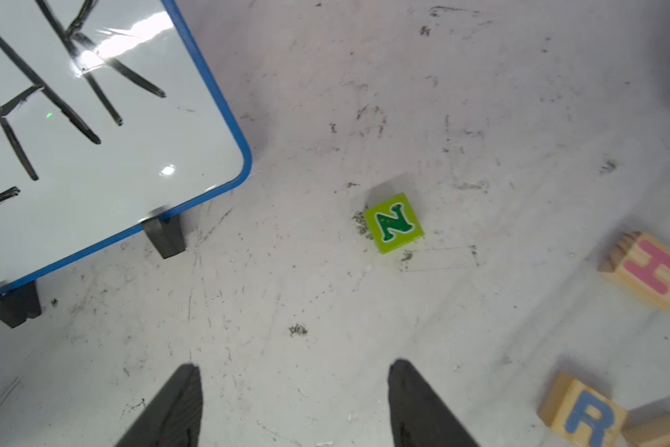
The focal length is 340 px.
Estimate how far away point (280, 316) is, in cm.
24.3
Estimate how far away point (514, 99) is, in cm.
23.4
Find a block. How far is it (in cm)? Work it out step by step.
Pixel: (576, 411)
Edge pixels: (568, 440), (598, 393)
Size in the image = √((598 − 568)² + (440 − 393)²) = 56 px
True size ≈ 2.9 cm
Depth = focal length × true size / size in the image = 340 × 2.9 / 56 = 17.6 cm
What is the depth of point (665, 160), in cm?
21.0
